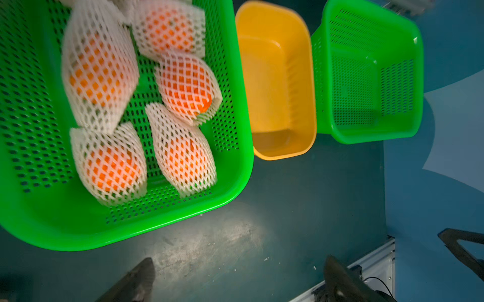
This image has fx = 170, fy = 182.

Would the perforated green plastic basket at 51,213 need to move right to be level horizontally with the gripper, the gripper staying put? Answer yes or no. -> Yes.
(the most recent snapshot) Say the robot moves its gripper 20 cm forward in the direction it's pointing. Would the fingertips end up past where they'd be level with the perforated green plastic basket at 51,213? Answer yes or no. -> Yes.
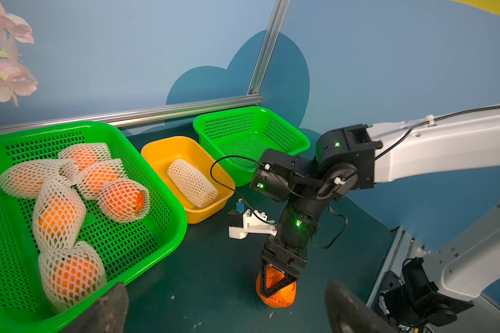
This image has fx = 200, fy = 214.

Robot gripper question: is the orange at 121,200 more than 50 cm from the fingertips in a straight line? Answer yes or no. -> No.
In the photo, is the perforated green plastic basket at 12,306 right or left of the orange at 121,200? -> left
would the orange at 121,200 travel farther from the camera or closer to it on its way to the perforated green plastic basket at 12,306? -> closer
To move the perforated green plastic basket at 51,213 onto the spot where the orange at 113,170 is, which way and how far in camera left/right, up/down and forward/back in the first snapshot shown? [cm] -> right by 4.7, up by 4.1 and forward by 2.6
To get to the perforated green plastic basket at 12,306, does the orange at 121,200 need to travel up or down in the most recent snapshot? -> down
